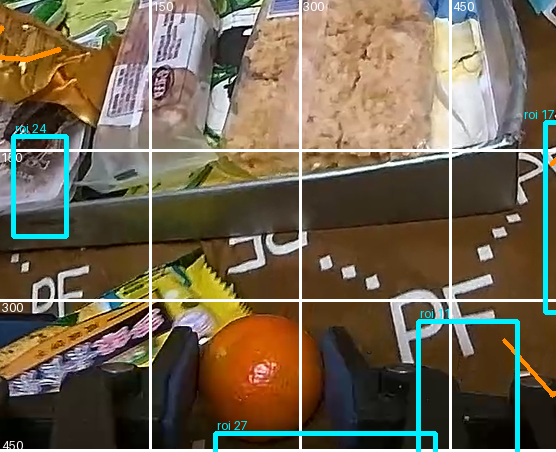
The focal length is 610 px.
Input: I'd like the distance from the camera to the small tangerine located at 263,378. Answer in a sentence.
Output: Looking through the camera, the small tangerine located at 263,378 is about 123 millimetres away.
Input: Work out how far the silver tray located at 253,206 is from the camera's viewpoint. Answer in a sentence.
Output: The silver tray located at 253,206 has a depth from the camera of 201 millimetres.
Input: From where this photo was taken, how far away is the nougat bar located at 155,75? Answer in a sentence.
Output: Relative to the camera, the nougat bar located at 155,75 sits at a depth of 241 millimetres.
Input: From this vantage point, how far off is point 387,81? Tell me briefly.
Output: Point 387,81 is at a depth of 216 millimetres.
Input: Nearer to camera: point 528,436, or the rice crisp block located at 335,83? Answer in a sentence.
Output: Weighing point 528,436 against the rice crisp block located at 335,83 for camera distance, the nearer is point 528,436.
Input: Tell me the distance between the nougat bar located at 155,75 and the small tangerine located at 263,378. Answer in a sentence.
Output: The 3D distance between the nougat bar located at 155,75 and the small tangerine located at 263,378 comes to 157 millimetres.
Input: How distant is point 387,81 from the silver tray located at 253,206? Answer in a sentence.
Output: From the silver tray located at 253,206 to point 387,81 it is 68 millimetres.
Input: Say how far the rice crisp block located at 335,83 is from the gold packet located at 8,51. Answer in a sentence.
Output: The distance of the rice crisp block located at 335,83 from the gold packet located at 8,51 is about 139 millimetres.
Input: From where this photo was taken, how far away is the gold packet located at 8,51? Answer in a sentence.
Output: From the look of it, the gold packet located at 8,51 is 235 millimetres from the camera.
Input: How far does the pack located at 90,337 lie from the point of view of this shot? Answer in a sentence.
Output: The pack located at 90,337 lies at roughly 203 millimetres from the camera.
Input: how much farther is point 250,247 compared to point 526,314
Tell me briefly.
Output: The extra depth of point 250,247 over point 526,314 is 53 millimetres.
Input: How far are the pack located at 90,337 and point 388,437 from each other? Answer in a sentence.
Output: Going straight from the pack located at 90,337 to point 388,437 covers 136 millimetres.
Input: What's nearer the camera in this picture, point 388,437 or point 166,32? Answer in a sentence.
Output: Between point 388,437 and point 166,32, the one closer to the camera is point 388,437.
